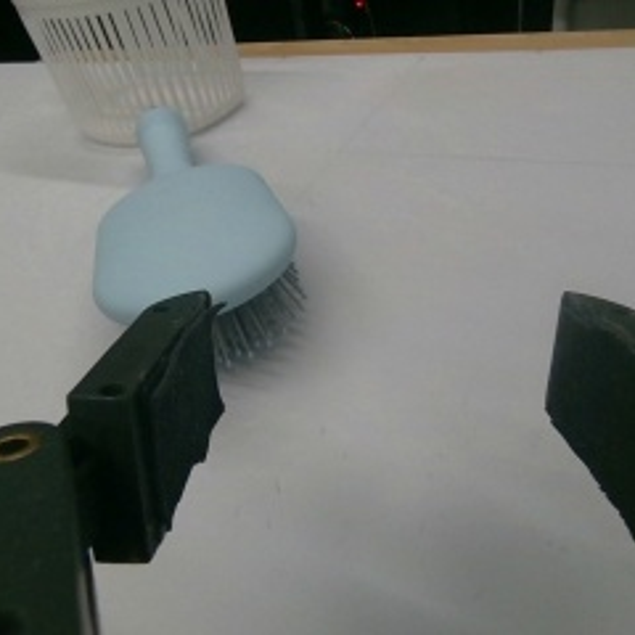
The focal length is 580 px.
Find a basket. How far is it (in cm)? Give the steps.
Position in the image: (138, 54)
Edge pixels: (51, 72), (239, 72)
Size in pixels = 239 - 51 = 188 px
Actual size ≈ 11.5 cm
Distance = focal length * actual size / size in pixels = 580 * 11.5 / 188 = 35.5 cm
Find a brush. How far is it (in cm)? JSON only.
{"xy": [197, 231], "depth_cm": 19.9}
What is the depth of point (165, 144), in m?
0.295
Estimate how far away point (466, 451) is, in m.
0.166
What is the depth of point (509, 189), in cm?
26.2
